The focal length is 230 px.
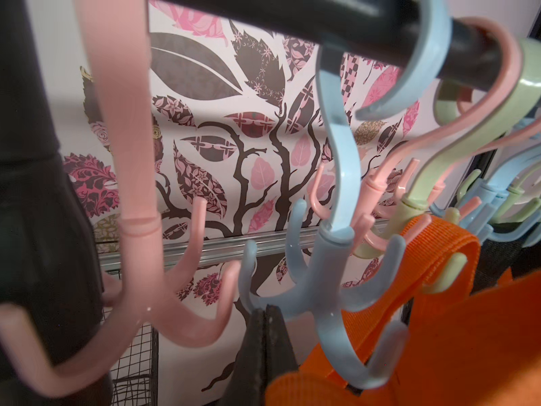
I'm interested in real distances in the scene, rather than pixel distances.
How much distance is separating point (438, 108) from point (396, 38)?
7.9cm

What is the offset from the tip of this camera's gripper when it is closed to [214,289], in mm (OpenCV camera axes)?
(-114, 121, 377)

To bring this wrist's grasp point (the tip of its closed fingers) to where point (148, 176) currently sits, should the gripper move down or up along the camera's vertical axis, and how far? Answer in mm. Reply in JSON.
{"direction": "up", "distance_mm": 54}

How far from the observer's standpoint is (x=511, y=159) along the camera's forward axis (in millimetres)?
190

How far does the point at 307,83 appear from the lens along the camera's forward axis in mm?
367

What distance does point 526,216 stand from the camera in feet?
0.68

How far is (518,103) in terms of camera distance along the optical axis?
10.1cm

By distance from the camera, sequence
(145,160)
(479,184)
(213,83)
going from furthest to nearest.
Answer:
(213,83) > (479,184) > (145,160)

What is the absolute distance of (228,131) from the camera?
1.135 ft

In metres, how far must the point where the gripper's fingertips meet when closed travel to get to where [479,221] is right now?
0.19

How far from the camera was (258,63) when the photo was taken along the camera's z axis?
322 mm

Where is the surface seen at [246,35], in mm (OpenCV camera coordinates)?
(-33, -213, 300)

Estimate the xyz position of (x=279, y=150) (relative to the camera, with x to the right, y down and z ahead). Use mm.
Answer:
(15, -88, 400)

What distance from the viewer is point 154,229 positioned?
2.70 inches

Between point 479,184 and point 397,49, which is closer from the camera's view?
point 397,49

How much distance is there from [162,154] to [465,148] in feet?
1.07

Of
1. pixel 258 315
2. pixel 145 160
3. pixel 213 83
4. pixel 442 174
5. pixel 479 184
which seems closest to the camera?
pixel 145 160

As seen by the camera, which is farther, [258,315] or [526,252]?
[526,252]

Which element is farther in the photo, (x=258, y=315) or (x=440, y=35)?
(x=258, y=315)

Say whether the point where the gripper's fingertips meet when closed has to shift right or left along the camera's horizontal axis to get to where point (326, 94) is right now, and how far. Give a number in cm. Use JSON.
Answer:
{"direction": "right", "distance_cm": 2.6}

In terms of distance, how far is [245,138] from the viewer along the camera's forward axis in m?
0.36

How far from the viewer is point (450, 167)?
135mm

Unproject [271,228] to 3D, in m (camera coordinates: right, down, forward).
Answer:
(0.001, 0.048, 0.473)

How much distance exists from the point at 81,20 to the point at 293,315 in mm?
120

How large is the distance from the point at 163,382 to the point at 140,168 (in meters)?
0.62

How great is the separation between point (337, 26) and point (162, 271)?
0.09 meters

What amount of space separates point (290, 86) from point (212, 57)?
0.419ft
